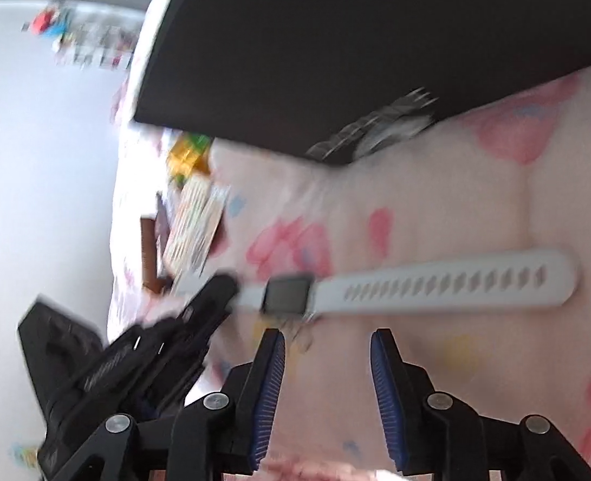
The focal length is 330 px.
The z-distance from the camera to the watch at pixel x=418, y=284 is 10.6 centimeters.
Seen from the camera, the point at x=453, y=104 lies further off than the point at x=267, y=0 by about 4.1 centimeters.
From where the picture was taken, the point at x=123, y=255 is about 59.2 centimeters away.
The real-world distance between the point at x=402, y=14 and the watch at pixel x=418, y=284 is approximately 8.5 centimeters.
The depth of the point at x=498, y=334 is 8.3 centimeters.
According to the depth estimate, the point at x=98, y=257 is 188.9 centimeters from the camera.
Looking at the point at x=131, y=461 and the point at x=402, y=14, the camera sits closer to the point at x=131, y=461.
